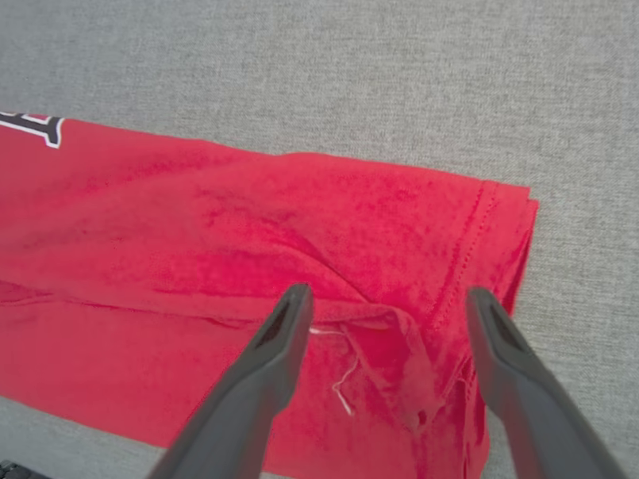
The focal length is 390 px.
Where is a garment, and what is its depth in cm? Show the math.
Position in the image: (125, 240)
Edges: (145, 441), (202, 141)
Apparent span = sqrt((202 - 145)**2 + (441 - 141)**2) = 305 px
Real span ~ 13.7 cm
Distance = focal length * real span / apparent span = 390 * 13.7 / 305 = 17.5 cm
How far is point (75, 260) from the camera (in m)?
0.180
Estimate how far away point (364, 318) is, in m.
0.150
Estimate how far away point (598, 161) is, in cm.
14.5
